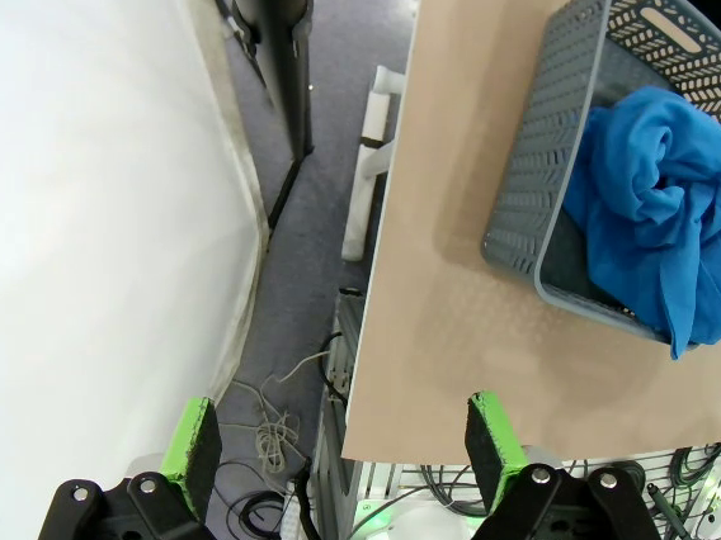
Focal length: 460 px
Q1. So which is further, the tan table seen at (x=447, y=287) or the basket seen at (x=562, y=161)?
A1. tan table

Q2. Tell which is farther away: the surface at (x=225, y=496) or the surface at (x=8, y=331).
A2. surface at (x=225, y=496)

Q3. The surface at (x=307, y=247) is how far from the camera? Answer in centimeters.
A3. 130

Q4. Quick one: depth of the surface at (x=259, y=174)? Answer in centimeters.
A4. 125

